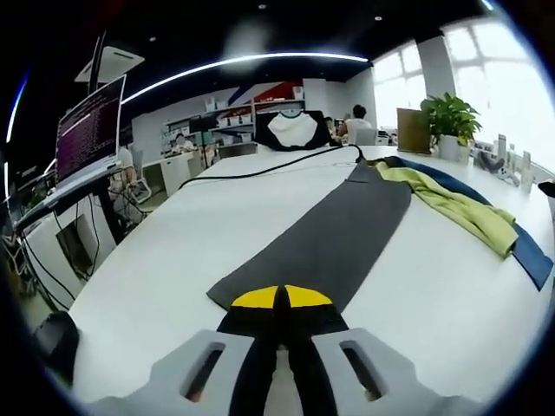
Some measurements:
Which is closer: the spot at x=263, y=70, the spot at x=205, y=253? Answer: the spot at x=205, y=253
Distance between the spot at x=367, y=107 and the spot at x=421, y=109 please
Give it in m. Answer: 3.975 meters
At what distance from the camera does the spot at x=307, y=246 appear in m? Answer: 0.169 meters
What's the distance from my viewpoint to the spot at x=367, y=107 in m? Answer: 3.826 meters
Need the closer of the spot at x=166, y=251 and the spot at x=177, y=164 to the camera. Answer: the spot at x=166, y=251
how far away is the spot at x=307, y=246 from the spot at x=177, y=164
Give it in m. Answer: 3.285 meters
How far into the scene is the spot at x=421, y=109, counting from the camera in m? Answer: 0.677 meters
